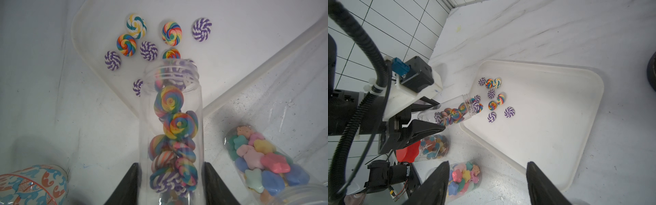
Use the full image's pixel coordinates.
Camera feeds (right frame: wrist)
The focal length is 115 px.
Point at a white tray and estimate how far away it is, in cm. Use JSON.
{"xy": [550, 124], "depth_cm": 23.5}
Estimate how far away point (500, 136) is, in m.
0.290
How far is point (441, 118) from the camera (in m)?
0.239
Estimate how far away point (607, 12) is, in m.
0.228
